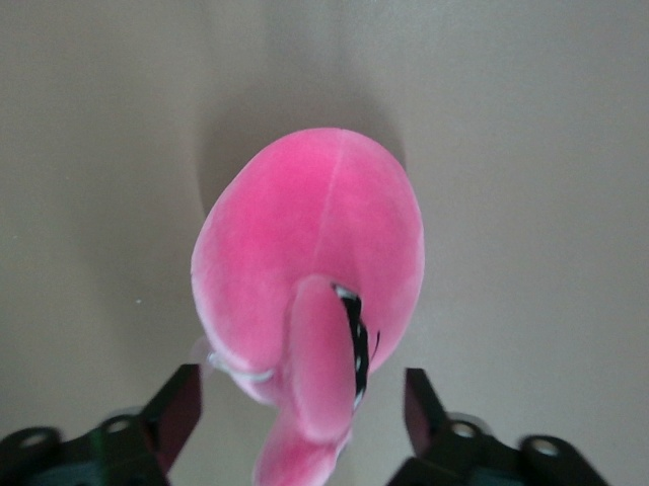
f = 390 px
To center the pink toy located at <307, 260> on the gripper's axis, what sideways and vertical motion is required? You'd move 0.002 metres to the right and 0.055 metres up.
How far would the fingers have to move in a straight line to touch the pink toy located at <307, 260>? 0.057 metres from the fingertips.
